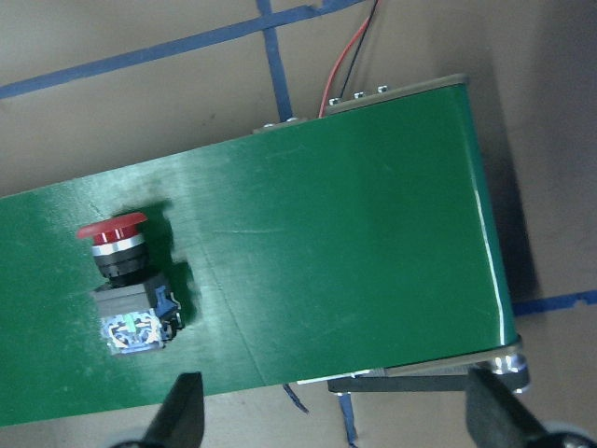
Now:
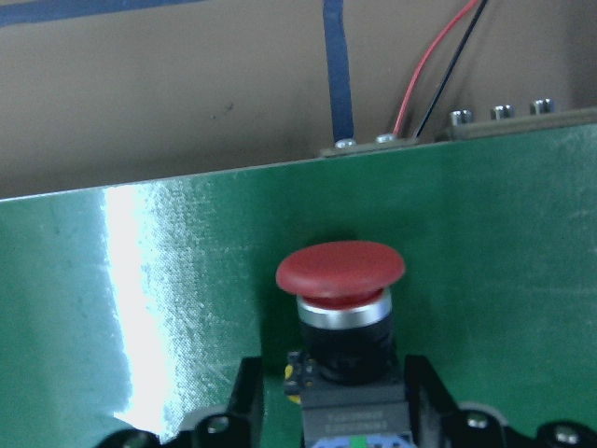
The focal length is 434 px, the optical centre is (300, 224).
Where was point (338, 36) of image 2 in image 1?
[277, 62]
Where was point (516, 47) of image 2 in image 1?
[396, 53]
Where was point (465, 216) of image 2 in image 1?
[340, 160]
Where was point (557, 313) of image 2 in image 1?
[405, 214]
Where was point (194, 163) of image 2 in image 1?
hidden
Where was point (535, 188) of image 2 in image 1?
[379, 138]
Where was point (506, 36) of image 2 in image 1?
[388, 48]
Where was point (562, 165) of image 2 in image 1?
[393, 123]
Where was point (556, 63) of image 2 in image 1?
[425, 61]
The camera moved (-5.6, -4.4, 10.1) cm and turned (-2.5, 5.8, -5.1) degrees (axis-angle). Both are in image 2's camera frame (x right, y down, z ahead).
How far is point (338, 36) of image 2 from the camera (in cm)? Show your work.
In image 1: (277, 62)
Lens distortion: small
Without the rotation = (277, 62) rotated by (2.5, -5.8, 5.1) degrees = (248, 35)
Disparity in x = 248 - 338 = -90 px
Pixels from centre = 248 - 300 = -52 px
Depth = (focal length * move right - pixels from centre * move ahead) / disparity = (434 * (-5.6) - (-52) * 10.1) / (-90) = (-2430.4 - (-525.2)) / (-90) = -1905.2 / (-90) = 21.2 cm
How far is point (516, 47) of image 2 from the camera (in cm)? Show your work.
In image 1: (396, 53)
Lens distortion: small
Without the rotation = (396, 53) rotated by (2.5, -5.8, 5.1) degrees = (368, 42)
Disparity in x = 368 - 516 = -148 px
Pixels from centre = 368 - 300 = 68 px
Depth = (focal length * move right - pixels from centre * move ahead) / disparity = (434 * (-5.6) - 68 * 10.1) / (-148) = (-2430.4 - 686.8) / (-148) = -3117.2 / (-148) = 21.1 cm
